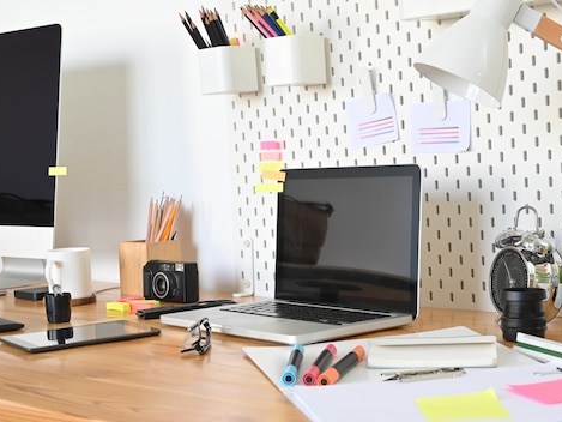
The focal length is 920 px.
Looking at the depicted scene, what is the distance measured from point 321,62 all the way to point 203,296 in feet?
1.66

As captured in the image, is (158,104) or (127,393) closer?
(127,393)

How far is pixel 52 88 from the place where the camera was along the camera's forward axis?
1.90 m

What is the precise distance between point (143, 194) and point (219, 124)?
28 centimetres

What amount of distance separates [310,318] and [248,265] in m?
0.42

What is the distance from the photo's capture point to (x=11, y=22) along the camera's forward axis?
2266 millimetres

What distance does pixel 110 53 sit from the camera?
2.04 m

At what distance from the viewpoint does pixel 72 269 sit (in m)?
1.72

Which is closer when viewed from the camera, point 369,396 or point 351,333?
point 369,396

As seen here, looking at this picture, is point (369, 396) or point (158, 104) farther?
point (158, 104)

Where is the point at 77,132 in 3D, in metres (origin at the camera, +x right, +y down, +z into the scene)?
(-0.47, -0.18, 2.13)

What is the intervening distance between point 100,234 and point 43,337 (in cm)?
74

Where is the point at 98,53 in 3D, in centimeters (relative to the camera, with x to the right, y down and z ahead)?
(-41, -35, 207)

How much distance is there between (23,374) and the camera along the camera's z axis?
3.80 feet

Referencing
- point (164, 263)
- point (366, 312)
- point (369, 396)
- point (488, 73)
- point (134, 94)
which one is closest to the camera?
point (369, 396)

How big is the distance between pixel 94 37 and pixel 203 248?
57 centimetres

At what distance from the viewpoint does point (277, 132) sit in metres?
1.71

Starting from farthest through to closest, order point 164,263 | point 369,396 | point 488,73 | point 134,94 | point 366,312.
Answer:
point 134,94 → point 164,263 → point 366,312 → point 488,73 → point 369,396

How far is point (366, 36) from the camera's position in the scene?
1556 millimetres

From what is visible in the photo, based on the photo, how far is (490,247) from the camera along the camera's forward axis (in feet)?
4.72

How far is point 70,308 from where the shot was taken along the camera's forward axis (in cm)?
154

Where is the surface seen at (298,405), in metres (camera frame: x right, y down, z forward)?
(0.02, 0.20, 0.94)

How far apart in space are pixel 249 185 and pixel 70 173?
0.59 meters
